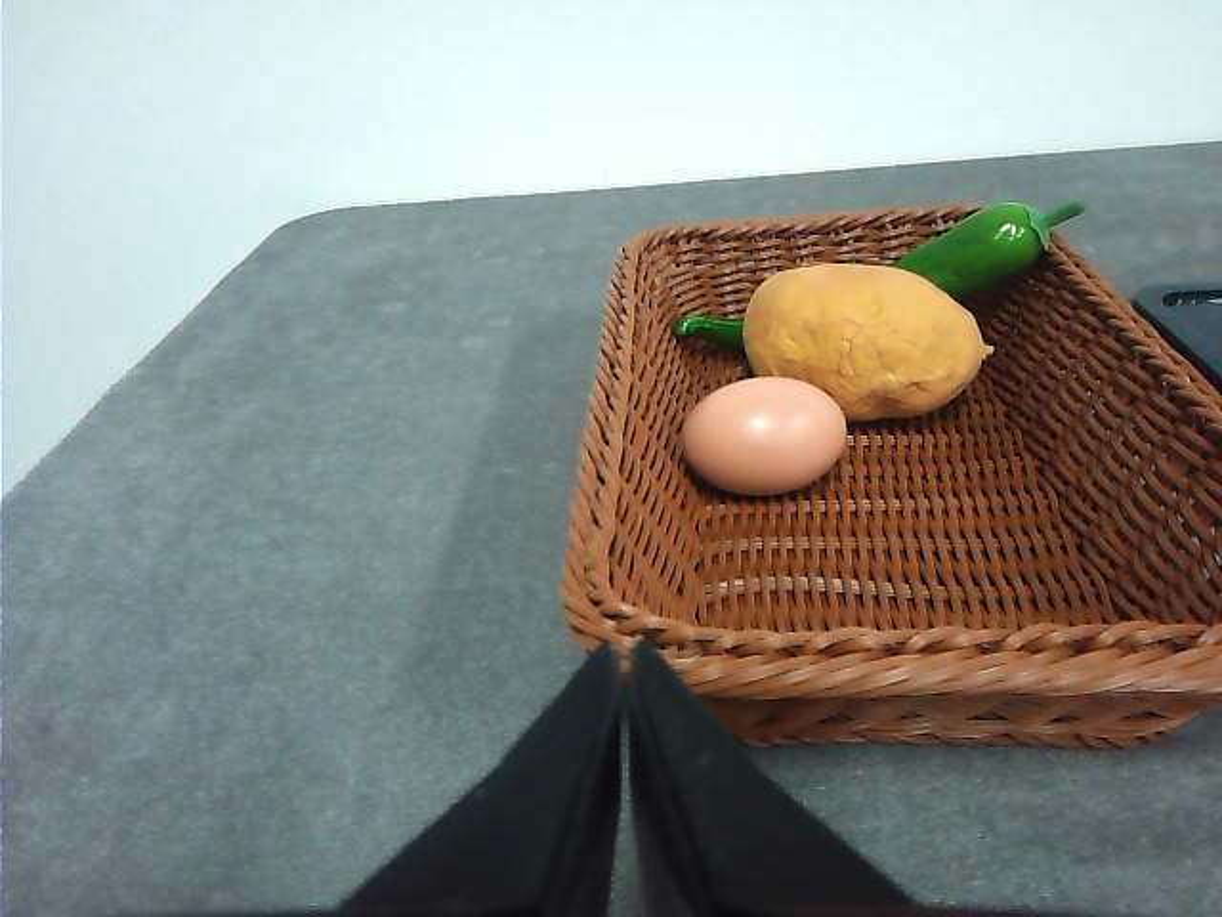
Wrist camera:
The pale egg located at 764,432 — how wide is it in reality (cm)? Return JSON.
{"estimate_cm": 5.9}
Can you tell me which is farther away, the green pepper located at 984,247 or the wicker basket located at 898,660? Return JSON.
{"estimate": "green pepper"}
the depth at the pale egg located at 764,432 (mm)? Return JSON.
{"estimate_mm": 302}
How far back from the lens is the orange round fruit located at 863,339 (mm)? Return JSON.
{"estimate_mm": 323}
